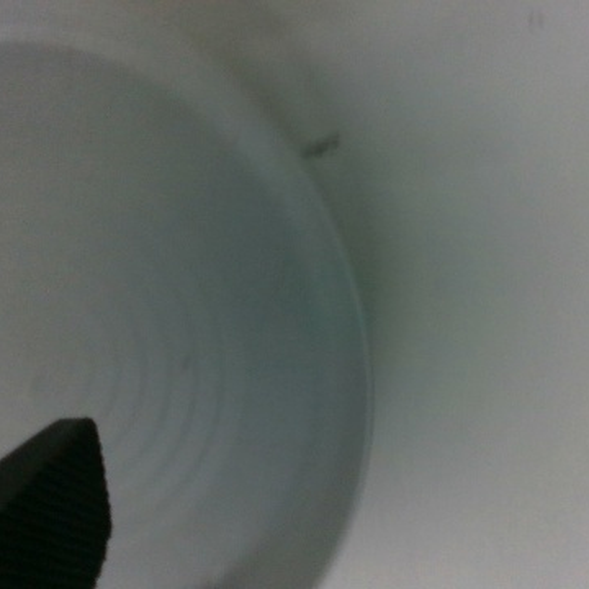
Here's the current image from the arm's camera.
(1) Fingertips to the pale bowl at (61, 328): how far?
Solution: Around 0.112 m.
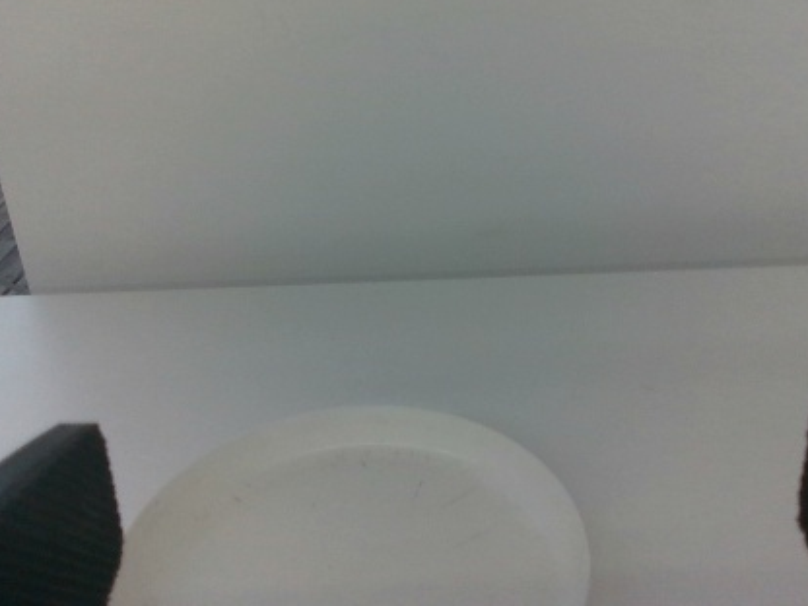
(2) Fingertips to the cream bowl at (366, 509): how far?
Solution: Around 0.280 m.
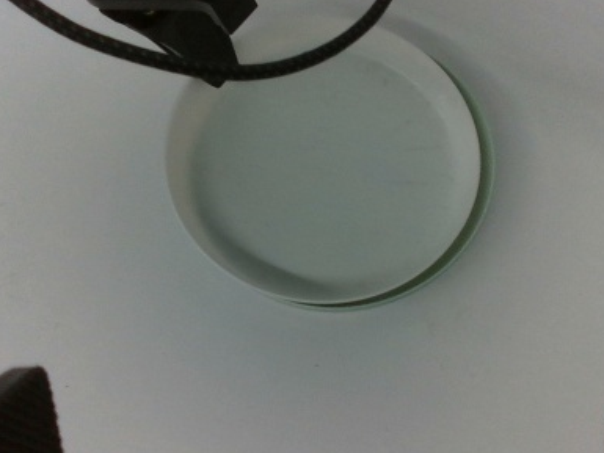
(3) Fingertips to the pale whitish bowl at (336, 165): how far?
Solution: Around 0.334 m.
